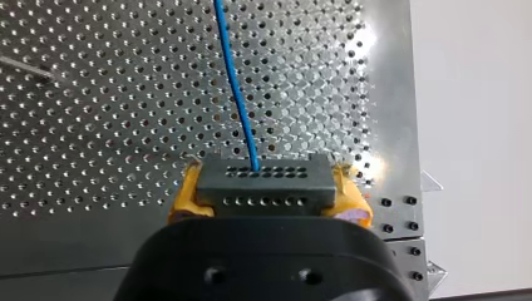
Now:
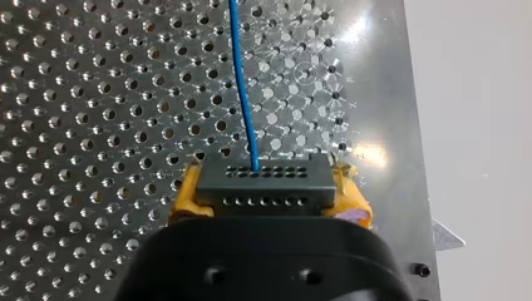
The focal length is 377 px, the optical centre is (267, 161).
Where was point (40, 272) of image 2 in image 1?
[158, 184]
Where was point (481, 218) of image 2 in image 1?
[455, 173]
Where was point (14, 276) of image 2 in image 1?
[140, 185]
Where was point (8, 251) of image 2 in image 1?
[137, 168]
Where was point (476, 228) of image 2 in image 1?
[451, 180]
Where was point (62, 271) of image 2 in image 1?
[172, 184]
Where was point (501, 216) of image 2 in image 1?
[469, 173]
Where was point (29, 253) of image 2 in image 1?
[151, 171]
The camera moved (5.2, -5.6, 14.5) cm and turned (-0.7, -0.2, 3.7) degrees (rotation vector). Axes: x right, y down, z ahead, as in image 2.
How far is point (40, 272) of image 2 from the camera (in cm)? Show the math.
In image 1: (158, 184)
Lens distortion: small
Without the rotation = (158, 184) rotated by (0.7, 0.2, -3.7) degrees = (161, 186)
Parallax in x = 161 - 40 = 121 px
Pixels from centre = 161 - 267 = -106 px
Depth = (focal length × move right - pixels from centre × move ahead) / parallax = (377 × 5.2 - (-106) × 14.5) / 121 = (1960.4 - (-1537)) / 121 = 3497.4 / 121 = 28.9 cm
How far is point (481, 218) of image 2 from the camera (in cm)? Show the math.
In image 1: (455, 173)
Lens distortion: small
Without the rotation = (455, 173) rotated by (0.7, 0.2, -3.7) degrees = (457, 156)
Parallax in y = 156 - 218 = -62 px
Pixels from centre = 156 - 161 = -5 px
Depth = (focal length × move down - pixels from centre × move ahead) / parallax = (377 × (-5.6) - (-5) × 14.5) / (-62) = (-2111.2 - (-72.5)) / (-62) = -2038.7 / (-62) = 32.9 cm
